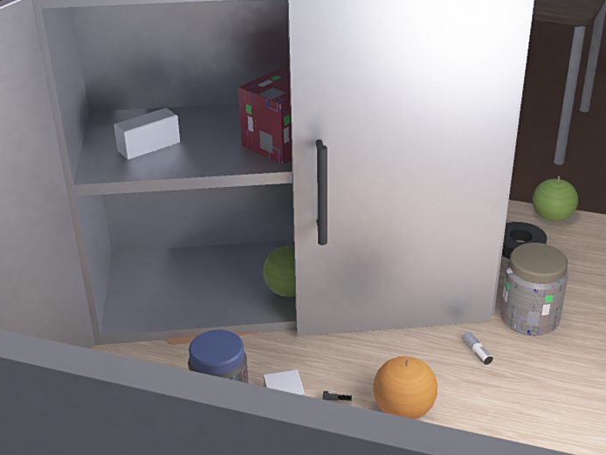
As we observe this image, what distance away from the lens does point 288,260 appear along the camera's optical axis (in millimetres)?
1177

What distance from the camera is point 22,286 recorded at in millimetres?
1016

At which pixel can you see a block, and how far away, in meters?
(147, 133), 1.076 meters

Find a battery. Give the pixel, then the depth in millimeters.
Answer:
(477,348), 1124 millimeters

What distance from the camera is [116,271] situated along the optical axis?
1.264 metres

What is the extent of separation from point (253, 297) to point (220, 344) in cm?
25.3

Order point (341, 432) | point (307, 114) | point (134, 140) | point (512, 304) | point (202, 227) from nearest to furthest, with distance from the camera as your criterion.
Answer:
point (341, 432), point (307, 114), point (134, 140), point (512, 304), point (202, 227)

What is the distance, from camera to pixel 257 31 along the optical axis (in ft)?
3.757

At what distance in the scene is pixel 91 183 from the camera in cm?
103.5

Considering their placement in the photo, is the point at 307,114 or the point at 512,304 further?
the point at 512,304

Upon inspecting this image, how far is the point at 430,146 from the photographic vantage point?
103.1cm

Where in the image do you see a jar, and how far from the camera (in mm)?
(534, 289), 1115 mm

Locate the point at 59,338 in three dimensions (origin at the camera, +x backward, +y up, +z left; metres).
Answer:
(-1.095, -0.130, 0.284)

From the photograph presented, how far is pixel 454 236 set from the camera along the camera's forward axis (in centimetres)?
110.1

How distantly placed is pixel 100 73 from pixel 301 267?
0.346m

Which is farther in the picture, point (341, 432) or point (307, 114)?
point (307, 114)

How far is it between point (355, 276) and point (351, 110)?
0.725ft

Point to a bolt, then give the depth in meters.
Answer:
[335, 396], 1.064 meters

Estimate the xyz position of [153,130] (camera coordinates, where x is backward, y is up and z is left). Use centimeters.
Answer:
(-108.0, 11.2, 17.2)

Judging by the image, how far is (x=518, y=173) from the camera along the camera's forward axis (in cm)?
274.8

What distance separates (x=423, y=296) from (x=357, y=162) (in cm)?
21.2
